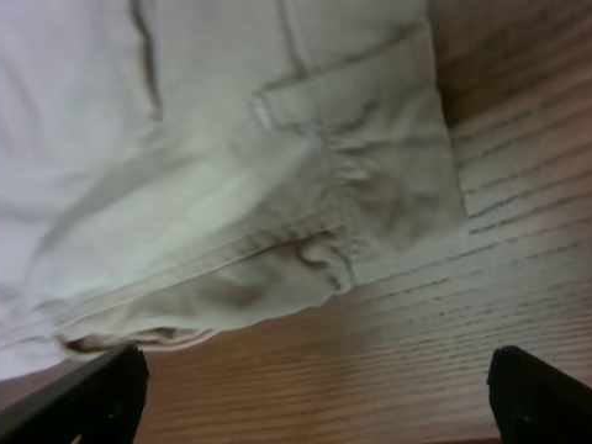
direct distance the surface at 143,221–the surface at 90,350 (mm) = 74
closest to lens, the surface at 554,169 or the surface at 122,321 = surface at 554,169
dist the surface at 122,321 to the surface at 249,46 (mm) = 123
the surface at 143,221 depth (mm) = 166
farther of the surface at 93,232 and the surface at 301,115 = surface at 93,232
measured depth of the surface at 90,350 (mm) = 191
